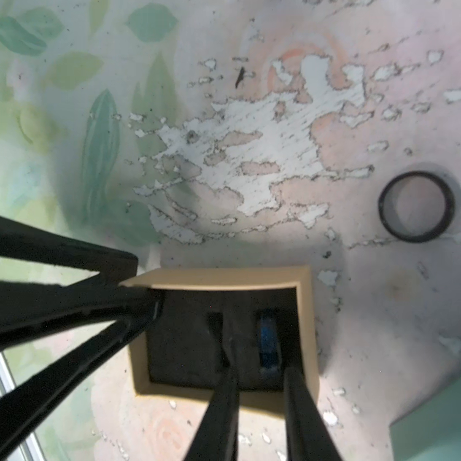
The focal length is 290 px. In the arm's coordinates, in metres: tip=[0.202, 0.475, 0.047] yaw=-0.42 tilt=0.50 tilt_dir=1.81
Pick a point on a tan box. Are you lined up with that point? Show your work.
Tan box: pixel (306, 332)
Where the gripper would land: (272, 345)
Gap right in the image ≈ 0.014 m
Gap up in the image ≈ 0.010 m
Image right, in the arm's axes = (cos(yaw), sin(yaw)) = (cos(-0.42), sin(-0.42)) = (0.913, -0.408)
Image up, in the arm's axes = (-sin(yaw), cos(yaw)) = (0.408, 0.913)
Move = gap right * image right + gap up * image up = 0.014 * (0.913, -0.408) + 0.010 * (0.408, 0.913) = (0.017, 0.003) m
Goal = tip + move = (0.202, 0.475) + (0.017, 0.003) = (0.219, 0.478) m
Length of the move = sqrt(0.017^2 + 0.003^2) = 0.017 m
Lined up (within 0.02 m)? 0.017 < 0.02, so yes
